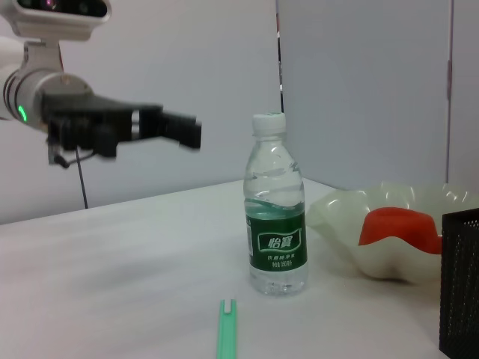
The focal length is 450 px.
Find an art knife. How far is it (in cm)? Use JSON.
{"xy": [226, 337], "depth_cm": 37.4}
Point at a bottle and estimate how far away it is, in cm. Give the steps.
Position in the image: (277, 217)
Edges: (269, 113), (280, 294)
Span in the image = √((280 - 269)² + (294 - 113)²) = 181 px
Physical span ≈ 17.7 cm
Depth = focal length × physical span / span in the image = 450 × 17.7 / 181 = 44.0 cm
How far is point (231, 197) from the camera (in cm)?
80.7
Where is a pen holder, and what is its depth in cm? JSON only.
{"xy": [460, 284], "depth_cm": 31.6}
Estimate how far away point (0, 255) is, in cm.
61.3
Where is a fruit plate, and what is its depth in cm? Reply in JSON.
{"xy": [340, 220], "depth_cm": 57.3}
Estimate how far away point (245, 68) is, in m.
0.871
